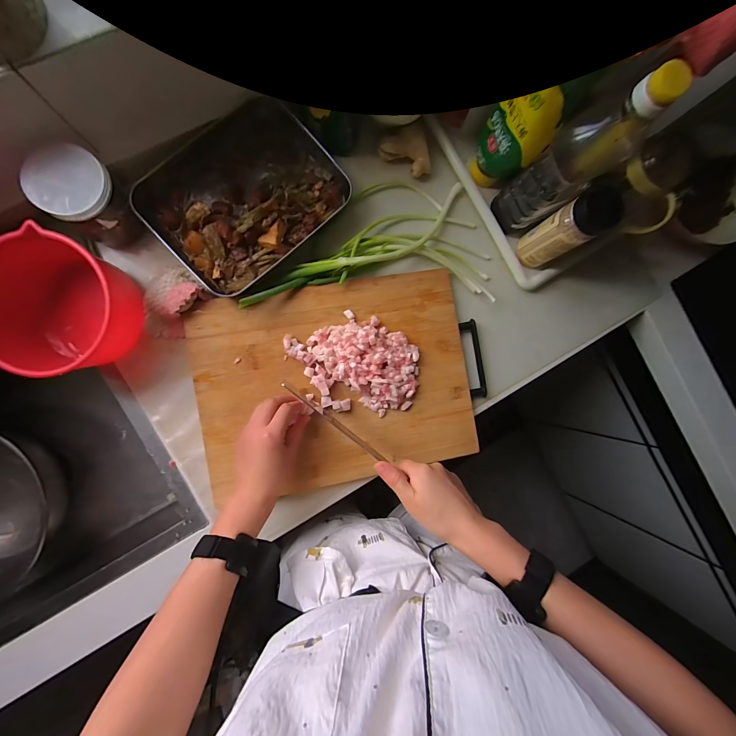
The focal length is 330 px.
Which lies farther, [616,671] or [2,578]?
[2,578]

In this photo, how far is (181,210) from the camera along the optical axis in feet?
1.552

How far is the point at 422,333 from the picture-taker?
1.701 ft

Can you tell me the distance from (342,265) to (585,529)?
152.5 cm

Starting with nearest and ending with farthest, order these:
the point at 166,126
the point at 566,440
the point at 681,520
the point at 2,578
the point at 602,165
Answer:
the point at 602,165
the point at 166,126
the point at 2,578
the point at 681,520
the point at 566,440

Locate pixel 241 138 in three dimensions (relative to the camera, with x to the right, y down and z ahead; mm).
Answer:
(-185, -334, 480)

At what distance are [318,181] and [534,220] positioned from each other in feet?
1.114

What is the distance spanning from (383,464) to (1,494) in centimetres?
76.8

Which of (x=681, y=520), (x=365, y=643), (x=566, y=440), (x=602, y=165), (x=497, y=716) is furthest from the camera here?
(x=566, y=440)

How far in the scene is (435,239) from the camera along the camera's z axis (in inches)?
21.09

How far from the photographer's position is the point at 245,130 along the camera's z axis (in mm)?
480

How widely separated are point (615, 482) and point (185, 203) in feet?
4.446

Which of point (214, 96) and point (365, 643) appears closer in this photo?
point (365, 643)

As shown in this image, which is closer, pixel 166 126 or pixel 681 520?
pixel 166 126

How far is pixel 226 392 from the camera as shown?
0.468 m

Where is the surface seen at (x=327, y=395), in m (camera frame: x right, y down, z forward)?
(-0.059, 0.041, 0.481)

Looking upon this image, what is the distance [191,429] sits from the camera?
1.561ft

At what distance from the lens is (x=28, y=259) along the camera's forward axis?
1.399ft

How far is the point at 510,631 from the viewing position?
0.224 m

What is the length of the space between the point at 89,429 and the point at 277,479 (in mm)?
467

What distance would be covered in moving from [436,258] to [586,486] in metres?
1.160

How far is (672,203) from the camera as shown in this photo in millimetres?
435

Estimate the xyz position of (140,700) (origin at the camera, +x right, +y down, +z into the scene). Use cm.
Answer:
(-16.9, 24.7, 24.4)
